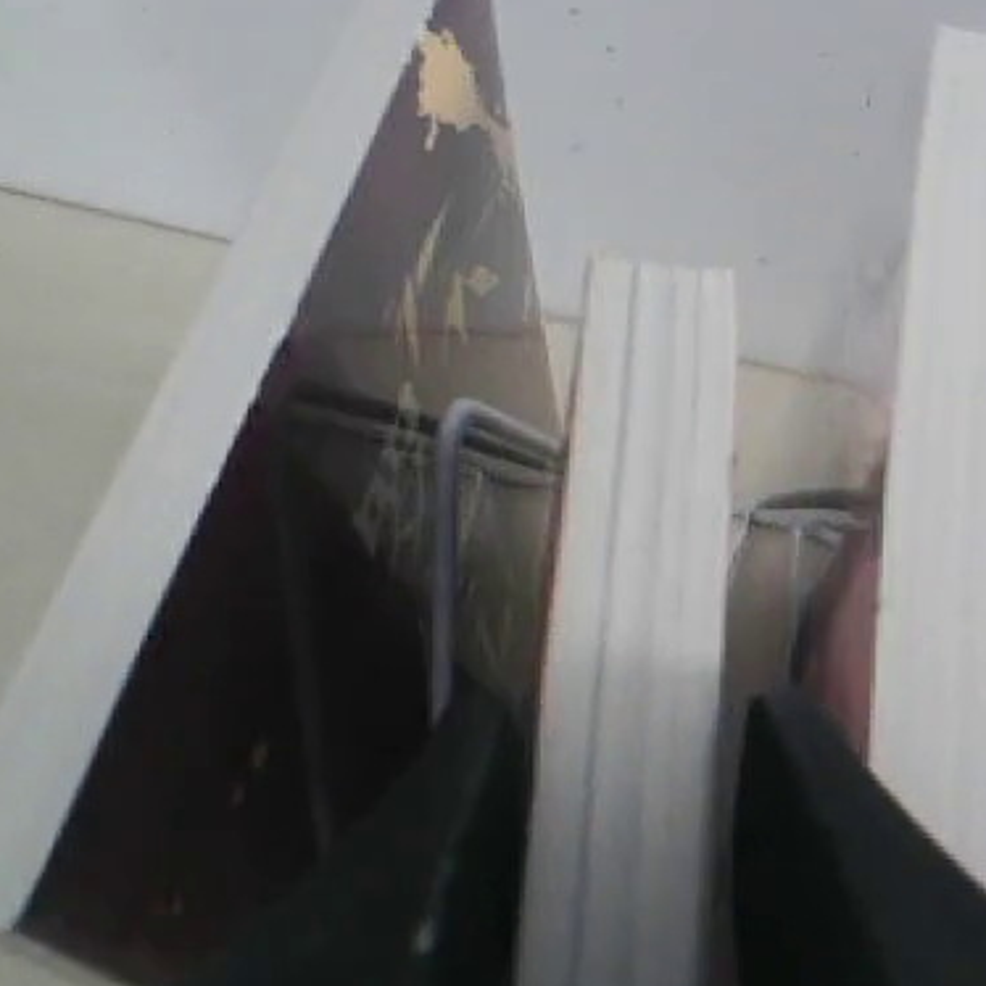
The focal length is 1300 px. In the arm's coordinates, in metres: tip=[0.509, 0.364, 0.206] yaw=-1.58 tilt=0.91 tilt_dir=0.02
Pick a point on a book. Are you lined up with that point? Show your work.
Book: at (615, 913)
Where the gripper would land, going straight down: (637, 784)
Error right in the picture ≈ -0.002 m
Error up in the picture ≈ -0.013 m
Picture right, in the arm's axes = (cos(yaw), sin(yaw)) = (cos(-1.58), sin(-1.58)) = (-0.009, -1.000)
Picture up, in the arm's axes = (-sin(yaw), cos(yaw)) = (1.000, -0.009)
Move = error right × picture right + error up × picture up = -0.002 × (-0.009, -1.000) + (-0.013) × (1.000, -0.009) = (-0.013, 0.002) m
New position = tip + move = (0.509, 0.364) + (-0.013, 0.002) = (0.496, 0.366) m
Distance to move = √((-0.013)² + 0.002²) = 0.013 m
Lined up (within 0.02 m)? 0.013 < 0.02, so yes
